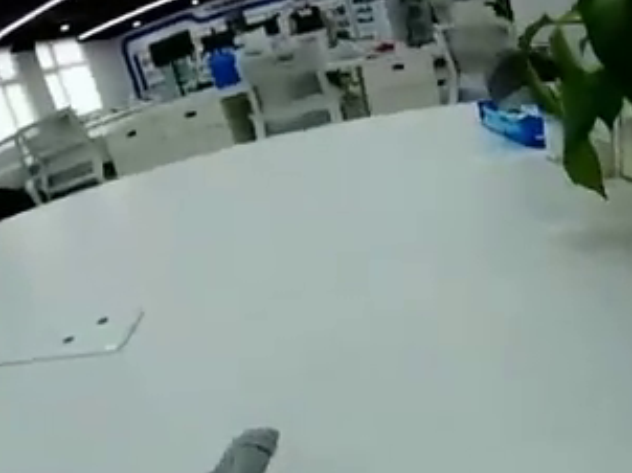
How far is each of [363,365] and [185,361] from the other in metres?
0.113

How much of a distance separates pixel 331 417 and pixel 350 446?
0.021 meters

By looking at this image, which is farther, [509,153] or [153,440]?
[509,153]

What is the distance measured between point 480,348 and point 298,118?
7.754 ft

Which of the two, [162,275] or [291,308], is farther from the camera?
[162,275]

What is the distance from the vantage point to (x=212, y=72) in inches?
127.10

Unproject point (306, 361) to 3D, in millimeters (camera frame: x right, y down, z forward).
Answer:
(-4, 70, 243)

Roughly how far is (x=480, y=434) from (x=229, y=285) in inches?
8.94

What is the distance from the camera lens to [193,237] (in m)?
0.452

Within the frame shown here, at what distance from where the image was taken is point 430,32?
2.932 meters

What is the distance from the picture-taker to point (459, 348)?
22.7cm

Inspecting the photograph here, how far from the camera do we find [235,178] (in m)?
0.629

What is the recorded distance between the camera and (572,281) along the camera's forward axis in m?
0.256

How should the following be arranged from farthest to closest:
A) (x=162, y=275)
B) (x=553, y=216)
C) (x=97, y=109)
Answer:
(x=97, y=109) > (x=162, y=275) > (x=553, y=216)

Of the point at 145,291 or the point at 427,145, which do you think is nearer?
the point at 145,291

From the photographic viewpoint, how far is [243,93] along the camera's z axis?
262.4cm

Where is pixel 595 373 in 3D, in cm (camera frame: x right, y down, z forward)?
(14.6, 6.1, 18.5)

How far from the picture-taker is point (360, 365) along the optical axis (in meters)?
0.232

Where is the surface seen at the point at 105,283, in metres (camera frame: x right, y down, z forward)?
(-0.206, 0.044, 0.401)

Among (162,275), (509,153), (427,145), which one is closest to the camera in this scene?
(162,275)

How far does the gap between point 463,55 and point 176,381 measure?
2.488 m

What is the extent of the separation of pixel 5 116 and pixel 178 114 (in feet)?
12.857

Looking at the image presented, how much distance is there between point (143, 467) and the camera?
187 millimetres
